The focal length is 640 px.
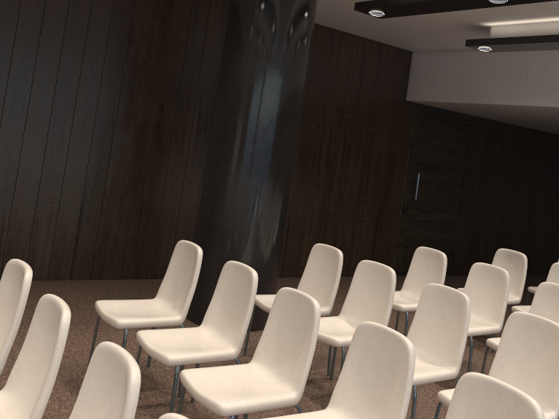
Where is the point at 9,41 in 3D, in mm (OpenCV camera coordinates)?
(-2471, -1531, 5735)

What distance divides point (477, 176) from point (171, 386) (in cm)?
698

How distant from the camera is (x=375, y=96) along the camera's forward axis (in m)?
8.43

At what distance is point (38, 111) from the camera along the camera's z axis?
6.01 m

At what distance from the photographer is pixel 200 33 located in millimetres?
6799

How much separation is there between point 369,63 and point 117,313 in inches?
211

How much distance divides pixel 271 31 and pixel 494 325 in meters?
2.97

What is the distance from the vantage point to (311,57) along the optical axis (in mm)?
7715

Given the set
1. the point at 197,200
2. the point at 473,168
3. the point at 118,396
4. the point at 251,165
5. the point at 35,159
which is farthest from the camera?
the point at 473,168

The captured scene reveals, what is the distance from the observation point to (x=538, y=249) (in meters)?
11.2

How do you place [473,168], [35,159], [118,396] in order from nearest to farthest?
[118,396], [35,159], [473,168]

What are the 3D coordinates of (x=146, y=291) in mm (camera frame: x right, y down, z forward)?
(-1302, 788, 6472)

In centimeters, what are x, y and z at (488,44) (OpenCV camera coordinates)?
(214, -168, 631)

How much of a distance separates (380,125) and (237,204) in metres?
3.68

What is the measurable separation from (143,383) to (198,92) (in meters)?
3.55

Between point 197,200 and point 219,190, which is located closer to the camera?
point 219,190

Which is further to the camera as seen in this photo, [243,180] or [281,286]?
[281,286]

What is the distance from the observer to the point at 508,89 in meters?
7.44

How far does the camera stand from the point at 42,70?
19.5 ft

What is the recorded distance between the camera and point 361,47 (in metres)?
8.15

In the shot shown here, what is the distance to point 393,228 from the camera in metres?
9.02

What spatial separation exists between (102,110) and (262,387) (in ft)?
13.1
